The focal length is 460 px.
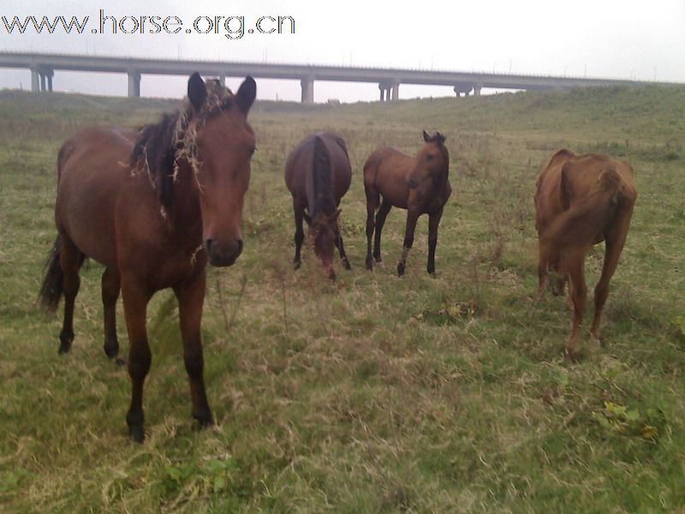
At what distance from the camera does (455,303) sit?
469cm

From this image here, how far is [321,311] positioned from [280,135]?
640 inches

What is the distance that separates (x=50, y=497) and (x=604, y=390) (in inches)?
128

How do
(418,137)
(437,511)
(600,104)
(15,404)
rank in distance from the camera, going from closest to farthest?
(437,511), (15,404), (418,137), (600,104)

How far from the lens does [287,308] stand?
4.65m

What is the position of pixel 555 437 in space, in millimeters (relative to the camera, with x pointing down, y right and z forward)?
(1054, 1244, 2711)

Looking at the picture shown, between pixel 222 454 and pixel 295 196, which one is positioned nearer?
pixel 222 454

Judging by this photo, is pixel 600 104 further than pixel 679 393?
Yes

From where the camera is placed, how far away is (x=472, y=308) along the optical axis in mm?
4598

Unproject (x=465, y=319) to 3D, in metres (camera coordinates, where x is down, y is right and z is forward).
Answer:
(0.60, 1.18, 4.45)

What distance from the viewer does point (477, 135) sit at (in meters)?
21.9

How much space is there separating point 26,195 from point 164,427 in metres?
7.82

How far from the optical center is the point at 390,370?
3301 mm

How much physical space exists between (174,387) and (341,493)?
62.8 inches

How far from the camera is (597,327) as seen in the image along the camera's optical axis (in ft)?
13.2

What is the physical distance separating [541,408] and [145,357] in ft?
8.11

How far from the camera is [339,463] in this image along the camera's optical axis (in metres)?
2.46

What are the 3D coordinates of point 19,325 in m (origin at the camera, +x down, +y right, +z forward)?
(0.62, -2.93, 4.20)

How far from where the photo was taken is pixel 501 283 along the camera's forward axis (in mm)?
5438

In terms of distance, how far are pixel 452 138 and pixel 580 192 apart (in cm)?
1700

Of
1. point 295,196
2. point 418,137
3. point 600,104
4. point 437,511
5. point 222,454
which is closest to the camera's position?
point 437,511

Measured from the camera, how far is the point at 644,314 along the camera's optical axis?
4.41m
